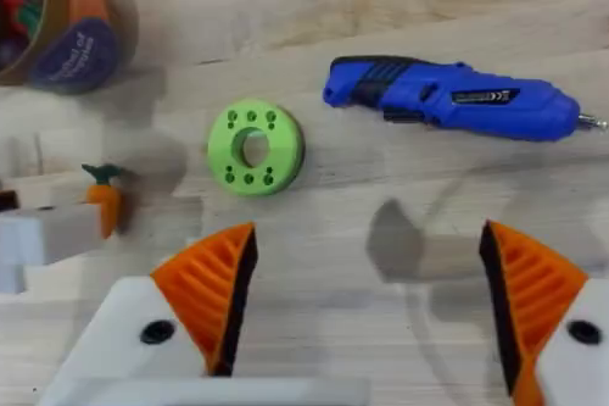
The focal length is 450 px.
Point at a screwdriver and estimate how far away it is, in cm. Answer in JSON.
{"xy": [442, 95], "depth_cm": 34.7}
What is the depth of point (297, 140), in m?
0.402
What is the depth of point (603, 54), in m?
0.360
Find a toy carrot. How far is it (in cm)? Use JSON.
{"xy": [104, 195], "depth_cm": 43.3}
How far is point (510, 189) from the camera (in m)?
0.376
